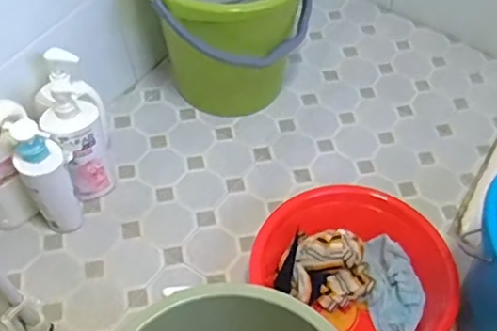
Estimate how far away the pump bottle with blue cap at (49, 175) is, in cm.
94.9
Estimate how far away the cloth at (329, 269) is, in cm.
98.3
